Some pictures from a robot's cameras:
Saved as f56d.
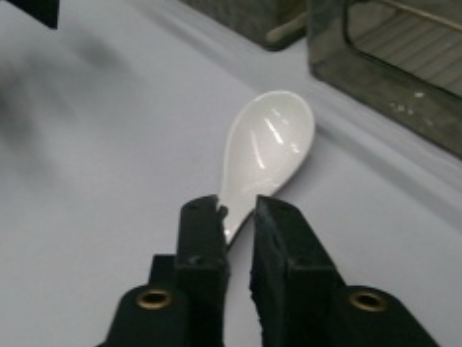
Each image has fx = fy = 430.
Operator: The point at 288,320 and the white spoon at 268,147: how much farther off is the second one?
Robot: 0.144 m
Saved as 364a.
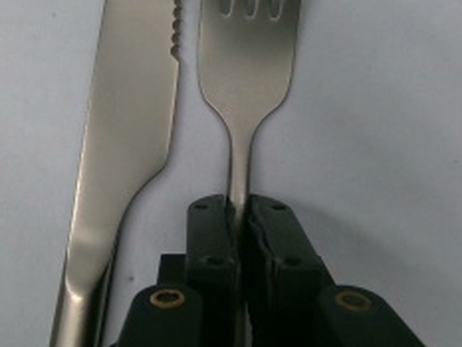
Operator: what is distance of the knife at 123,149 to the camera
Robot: 0.105 m
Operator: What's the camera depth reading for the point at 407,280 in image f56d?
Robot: 0.173 m
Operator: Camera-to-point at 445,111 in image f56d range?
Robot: 0.198 m
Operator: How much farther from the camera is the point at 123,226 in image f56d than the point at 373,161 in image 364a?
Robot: 0.103 m
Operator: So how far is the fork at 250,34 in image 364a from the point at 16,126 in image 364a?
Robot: 0.062 m
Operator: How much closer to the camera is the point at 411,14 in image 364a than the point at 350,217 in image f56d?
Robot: 0.085 m
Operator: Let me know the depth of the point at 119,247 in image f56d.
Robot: 0.206 m
